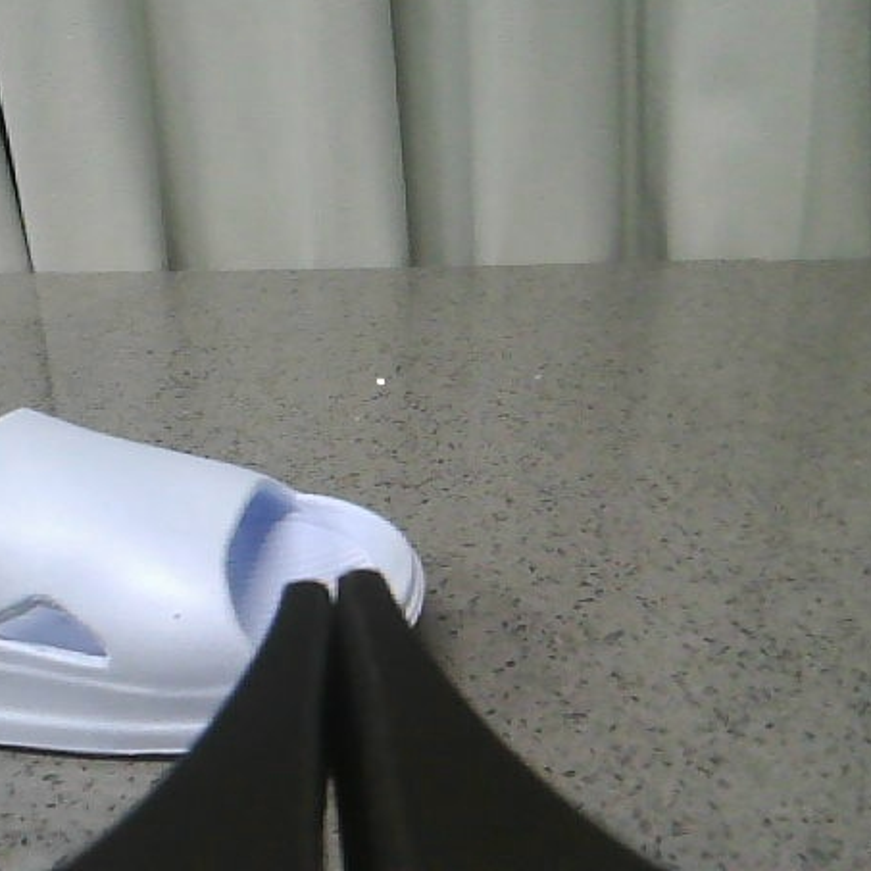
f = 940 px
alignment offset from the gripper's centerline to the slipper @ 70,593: left by 6.2cm, then down by 5.2cm
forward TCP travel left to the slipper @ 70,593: 9.3cm
